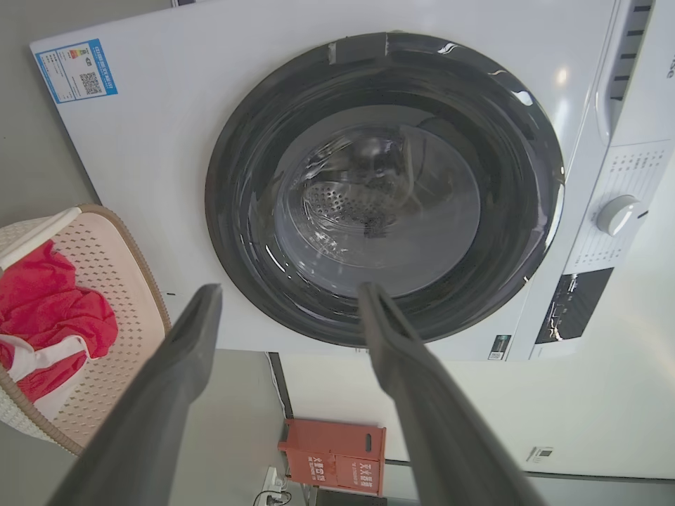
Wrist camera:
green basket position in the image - not in view
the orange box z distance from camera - 1.70 metres
